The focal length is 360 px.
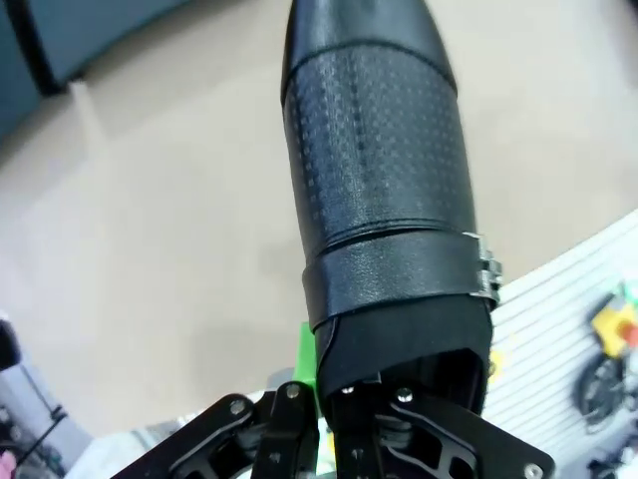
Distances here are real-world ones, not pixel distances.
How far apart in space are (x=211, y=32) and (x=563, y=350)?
2.283ft

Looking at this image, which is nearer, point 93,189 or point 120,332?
point 93,189

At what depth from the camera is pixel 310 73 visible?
0.391ft

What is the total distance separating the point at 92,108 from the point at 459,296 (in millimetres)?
380

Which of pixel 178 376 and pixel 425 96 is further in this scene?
pixel 178 376

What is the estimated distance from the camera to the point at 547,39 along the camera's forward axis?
0.29 metres

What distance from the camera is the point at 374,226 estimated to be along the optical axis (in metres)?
0.11

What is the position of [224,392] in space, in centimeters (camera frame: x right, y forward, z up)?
(-11.0, 37.8, -16.6)

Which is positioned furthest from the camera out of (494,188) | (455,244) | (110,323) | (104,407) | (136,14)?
(104,407)

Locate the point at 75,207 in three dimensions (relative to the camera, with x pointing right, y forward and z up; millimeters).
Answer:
(-269, 330, 42)

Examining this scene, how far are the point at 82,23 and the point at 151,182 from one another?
0.564ft

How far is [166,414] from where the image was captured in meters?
0.39

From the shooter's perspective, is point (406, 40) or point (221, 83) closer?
point (406, 40)

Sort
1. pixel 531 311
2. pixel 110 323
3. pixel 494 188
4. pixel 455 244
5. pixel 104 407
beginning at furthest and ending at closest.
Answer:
pixel 531 311 > pixel 104 407 > pixel 110 323 > pixel 494 188 > pixel 455 244

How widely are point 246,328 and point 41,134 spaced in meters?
0.33

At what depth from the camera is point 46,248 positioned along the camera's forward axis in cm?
34.0

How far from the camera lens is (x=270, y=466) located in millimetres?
79

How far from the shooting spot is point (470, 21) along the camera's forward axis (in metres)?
0.29

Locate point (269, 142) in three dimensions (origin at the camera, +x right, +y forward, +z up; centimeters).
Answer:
(-4.7, 31.7, 9.4)

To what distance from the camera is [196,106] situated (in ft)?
1.01

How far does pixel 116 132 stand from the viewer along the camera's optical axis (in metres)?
0.31

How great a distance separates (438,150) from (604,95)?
1.210ft

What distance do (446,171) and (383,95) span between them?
0.108ft
